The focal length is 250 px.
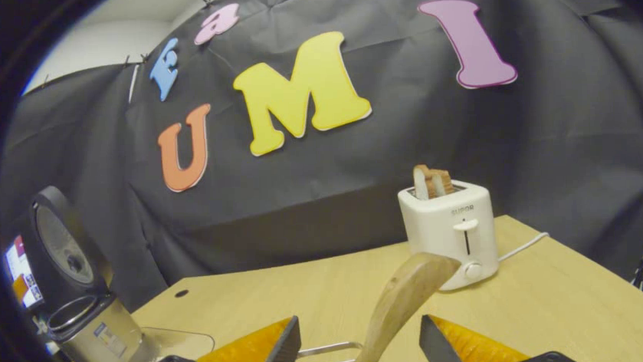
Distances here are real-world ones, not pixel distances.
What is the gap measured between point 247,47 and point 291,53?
0.207 m

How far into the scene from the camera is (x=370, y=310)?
35.3cm

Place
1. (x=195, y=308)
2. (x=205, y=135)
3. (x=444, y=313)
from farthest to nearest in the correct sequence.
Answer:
(x=205, y=135) → (x=195, y=308) → (x=444, y=313)

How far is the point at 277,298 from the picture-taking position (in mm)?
498

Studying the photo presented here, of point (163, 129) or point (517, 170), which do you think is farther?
point (163, 129)

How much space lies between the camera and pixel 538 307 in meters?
0.197

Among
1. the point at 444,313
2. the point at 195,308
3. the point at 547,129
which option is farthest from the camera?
the point at 195,308

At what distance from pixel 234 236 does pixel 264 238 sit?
119 mm

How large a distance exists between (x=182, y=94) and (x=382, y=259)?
3.347ft

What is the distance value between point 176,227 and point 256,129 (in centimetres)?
57.3

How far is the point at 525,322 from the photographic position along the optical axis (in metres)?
0.185

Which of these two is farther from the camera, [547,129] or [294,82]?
[294,82]

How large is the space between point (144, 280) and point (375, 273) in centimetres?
114.8

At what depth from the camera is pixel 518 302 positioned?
22.8cm

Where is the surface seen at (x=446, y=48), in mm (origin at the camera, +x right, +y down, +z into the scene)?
(264, -367, 461)

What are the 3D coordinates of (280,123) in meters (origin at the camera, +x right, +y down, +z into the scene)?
(-0.114, -0.183, 0.675)

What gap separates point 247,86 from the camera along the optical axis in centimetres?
71.4

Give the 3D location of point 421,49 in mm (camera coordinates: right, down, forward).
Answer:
(212, -366, 491)

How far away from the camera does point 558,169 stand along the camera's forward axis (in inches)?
16.07

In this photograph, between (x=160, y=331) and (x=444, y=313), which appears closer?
(x=444, y=313)

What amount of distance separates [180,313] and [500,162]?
37.10 inches

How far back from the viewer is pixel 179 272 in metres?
0.968

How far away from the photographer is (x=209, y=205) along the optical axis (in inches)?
31.94
